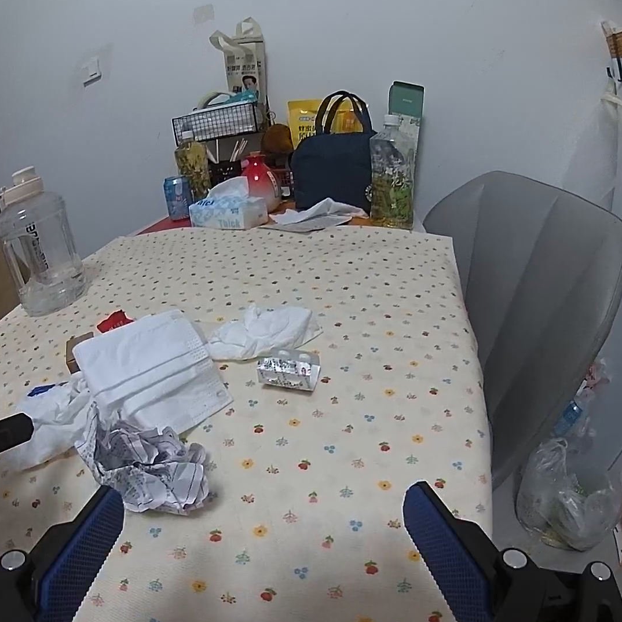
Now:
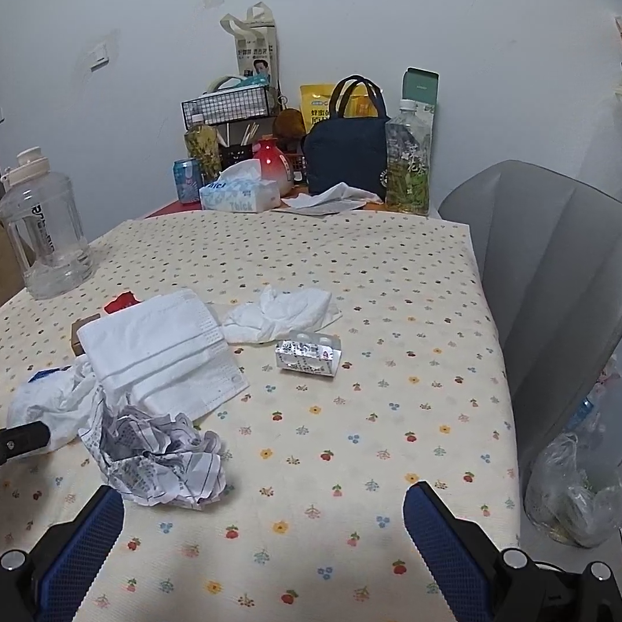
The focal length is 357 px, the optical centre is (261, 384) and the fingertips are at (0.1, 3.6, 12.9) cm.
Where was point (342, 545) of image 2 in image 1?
[317, 547]
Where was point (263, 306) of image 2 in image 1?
[247, 324]
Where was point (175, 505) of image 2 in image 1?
[163, 511]
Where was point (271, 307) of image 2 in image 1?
[255, 325]
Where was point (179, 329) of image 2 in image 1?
[168, 347]
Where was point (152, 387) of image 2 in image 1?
[142, 402]
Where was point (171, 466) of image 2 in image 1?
[158, 475]
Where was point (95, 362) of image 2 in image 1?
[90, 378]
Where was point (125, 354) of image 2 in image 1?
[118, 371]
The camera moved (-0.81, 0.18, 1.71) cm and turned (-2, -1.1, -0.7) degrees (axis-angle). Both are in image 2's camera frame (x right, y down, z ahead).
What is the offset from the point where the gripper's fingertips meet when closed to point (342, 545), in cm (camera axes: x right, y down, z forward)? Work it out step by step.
Match in image 1: (317, 547)
Lens distortion: too large to triangulate
Depth: about 16.7 cm
Right of the camera: about 4.2 cm
Down from the camera: about 8.3 cm
Offset = (right, down, depth) - fingertips = (4.2, 8.3, 16.7) - (0.1, 3.6, 12.9) = (4.1, 4.7, 3.8) cm
Between the fingers? no
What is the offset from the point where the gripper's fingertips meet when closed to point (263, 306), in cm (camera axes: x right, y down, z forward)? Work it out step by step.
Match in image 1: (247, 324)
Lens distortion: small
Corrected for the turn = (247, 324) rotated by (2, 1.1, 0.7) degrees = (255, 311)
Shift in x = 255 - 263 = -8 px, too small to triangulate
Depth: about 32.4 cm
Right of the camera = (x - centre x) * depth / focal length = (263 - 261) * 32.4 / 357 = 0.2 cm
Down from the camera = (y - centre y) * depth / focal length = (306 - 384) * 32.4 / 357 = -7.1 cm
Offset = (right, down, depth) - fingertips = (0.2, -7.1, 32.4) - (0.1, 3.6, 12.9) = (0.1, -10.7, 19.5) cm
Between the fingers? no
